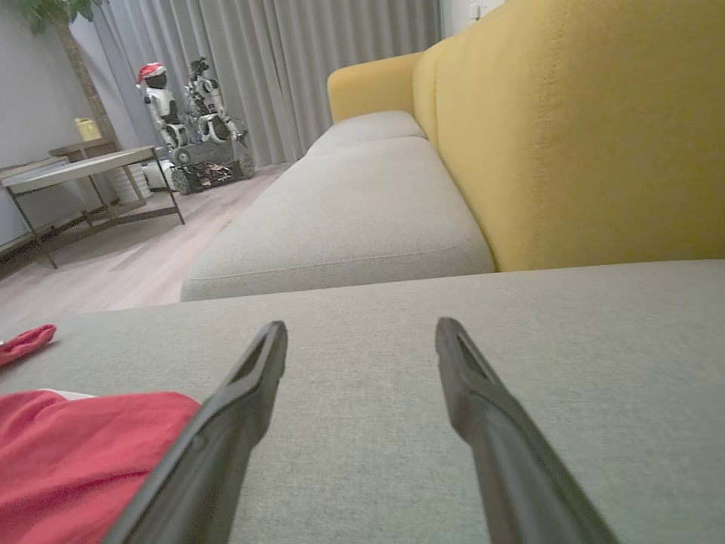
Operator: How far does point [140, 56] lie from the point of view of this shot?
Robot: Around 3.51 m
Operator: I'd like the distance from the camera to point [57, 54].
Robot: Around 2.97 m
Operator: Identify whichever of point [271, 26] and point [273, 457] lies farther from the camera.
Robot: Point [271, 26]
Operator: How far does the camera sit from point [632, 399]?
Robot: Around 0.23 m
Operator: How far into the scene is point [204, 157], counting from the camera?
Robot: Around 3.28 m
